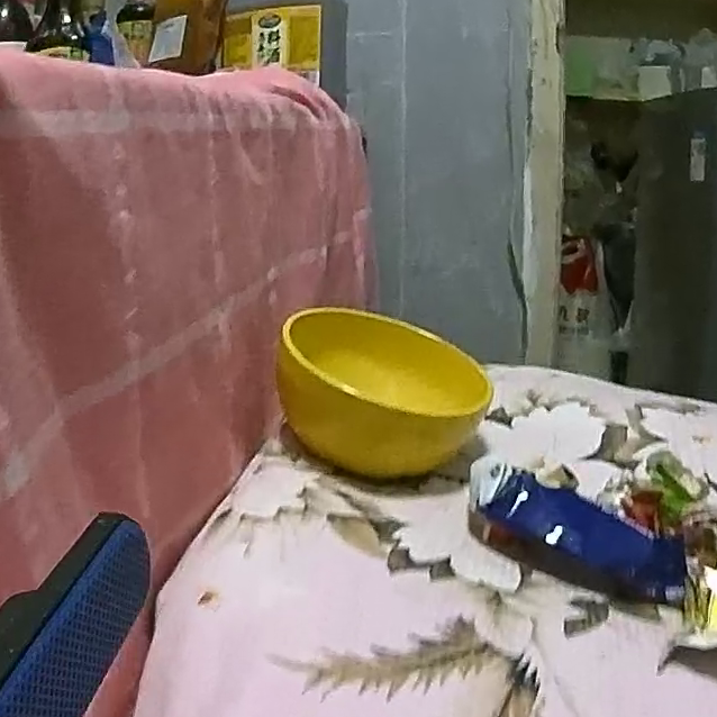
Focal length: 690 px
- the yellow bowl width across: 12.3 cm
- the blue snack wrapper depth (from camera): 32.9 cm
